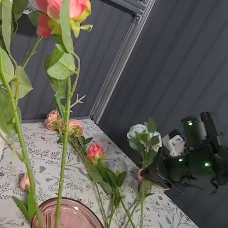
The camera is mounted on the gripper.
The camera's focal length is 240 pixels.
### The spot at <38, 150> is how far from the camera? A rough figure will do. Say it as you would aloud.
Seventy centimetres.

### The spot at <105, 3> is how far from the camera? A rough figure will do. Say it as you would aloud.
Eighty-one centimetres.

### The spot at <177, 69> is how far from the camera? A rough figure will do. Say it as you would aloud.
Eighty-eight centimetres.

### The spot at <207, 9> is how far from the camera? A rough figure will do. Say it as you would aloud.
Eighty-two centimetres.

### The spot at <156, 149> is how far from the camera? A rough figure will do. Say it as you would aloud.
Seventy-six centimetres.

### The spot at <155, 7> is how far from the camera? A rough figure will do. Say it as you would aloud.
Ninety-three centimetres.

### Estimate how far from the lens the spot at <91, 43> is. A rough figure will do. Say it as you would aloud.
Eighty-seven centimetres.

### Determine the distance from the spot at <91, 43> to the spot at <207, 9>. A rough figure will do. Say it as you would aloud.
Thirty-eight centimetres.

